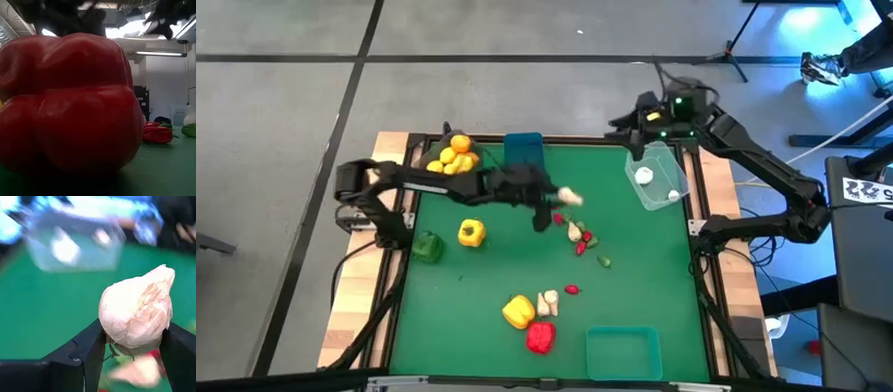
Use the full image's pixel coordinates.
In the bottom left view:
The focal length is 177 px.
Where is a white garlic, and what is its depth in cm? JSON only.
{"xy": [137, 309], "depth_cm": 8.6}
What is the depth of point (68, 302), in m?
0.346
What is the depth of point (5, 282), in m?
0.365
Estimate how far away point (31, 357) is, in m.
0.266
